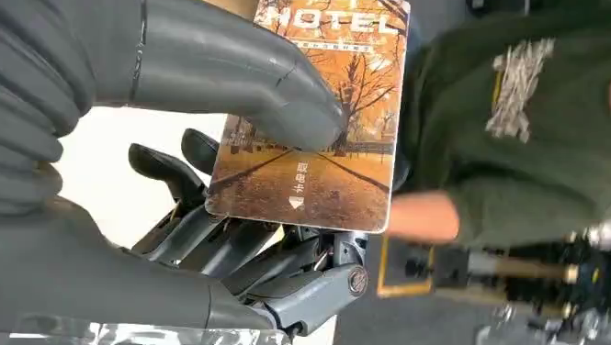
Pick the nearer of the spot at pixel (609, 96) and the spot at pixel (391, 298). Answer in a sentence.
When the spot at pixel (609, 96) and the spot at pixel (391, 298) are compared by distance to the camera, the closer is the spot at pixel (609, 96).
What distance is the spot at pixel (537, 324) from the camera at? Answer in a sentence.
In this image, the depth of the spot at pixel (537, 324) is roughly 1.70 metres.
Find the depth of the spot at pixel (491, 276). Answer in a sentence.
Seen from the camera, the spot at pixel (491, 276) lies at a depth of 1.93 metres.
